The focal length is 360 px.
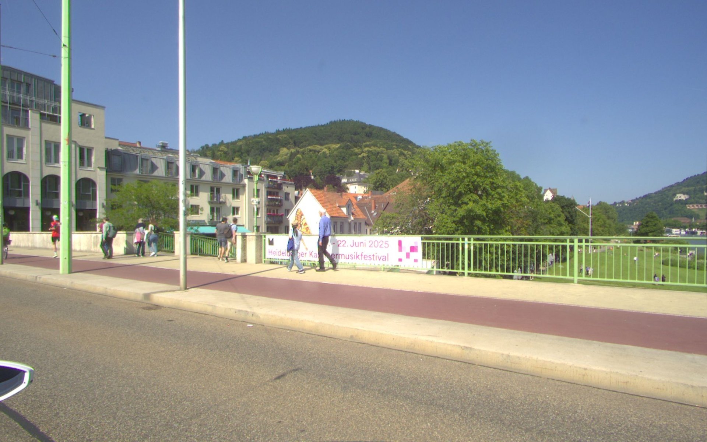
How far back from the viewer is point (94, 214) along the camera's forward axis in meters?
41.6

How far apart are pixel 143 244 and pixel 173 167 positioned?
35.5m

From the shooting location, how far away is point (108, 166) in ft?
139

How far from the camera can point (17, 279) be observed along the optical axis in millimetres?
11233

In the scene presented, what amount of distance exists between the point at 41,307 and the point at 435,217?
2990 cm

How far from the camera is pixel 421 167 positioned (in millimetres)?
34482

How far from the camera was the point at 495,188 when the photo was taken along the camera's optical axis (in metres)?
31.2

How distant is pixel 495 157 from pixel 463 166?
3.35m

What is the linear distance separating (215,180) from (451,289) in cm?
5011

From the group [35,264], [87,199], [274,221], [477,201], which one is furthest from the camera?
[274,221]

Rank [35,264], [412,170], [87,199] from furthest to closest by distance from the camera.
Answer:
[87,199] > [412,170] > [35,264]

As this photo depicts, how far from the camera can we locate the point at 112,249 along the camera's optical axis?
1572 cm

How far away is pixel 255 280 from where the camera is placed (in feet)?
30.2

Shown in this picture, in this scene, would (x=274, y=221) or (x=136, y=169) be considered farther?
(x=274, y=221)

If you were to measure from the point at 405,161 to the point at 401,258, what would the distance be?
2654cm

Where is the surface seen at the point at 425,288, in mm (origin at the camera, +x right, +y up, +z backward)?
(1585, -1288, -8020)

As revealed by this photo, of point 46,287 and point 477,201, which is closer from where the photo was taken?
point 46,287

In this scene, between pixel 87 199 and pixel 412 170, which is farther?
pixel 87 199

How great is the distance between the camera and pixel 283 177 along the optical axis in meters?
61.5

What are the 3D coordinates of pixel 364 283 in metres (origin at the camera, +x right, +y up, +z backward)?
(0.26, -1.29, -8.68)

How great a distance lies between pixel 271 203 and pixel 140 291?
169ft

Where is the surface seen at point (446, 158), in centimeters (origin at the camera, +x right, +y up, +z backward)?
(783, 564, -3058)

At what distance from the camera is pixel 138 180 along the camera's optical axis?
39314 millimetres
